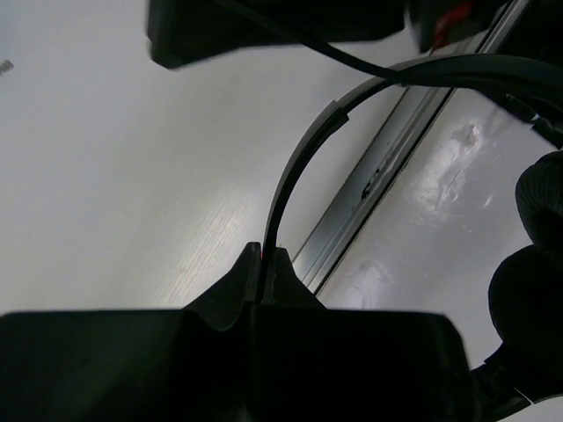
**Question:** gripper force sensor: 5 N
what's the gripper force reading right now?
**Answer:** 5 N

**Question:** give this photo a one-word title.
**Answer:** curve

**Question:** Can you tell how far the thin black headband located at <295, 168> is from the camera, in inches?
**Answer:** 4.6 inches

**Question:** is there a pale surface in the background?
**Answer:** yes, there's a pale whitish-grey surface behind the dark things.

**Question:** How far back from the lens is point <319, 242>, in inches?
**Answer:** 14.8 inches

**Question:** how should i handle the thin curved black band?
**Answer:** hold it gently and don't bend it too far, since it looks thin and could snap or spring away.

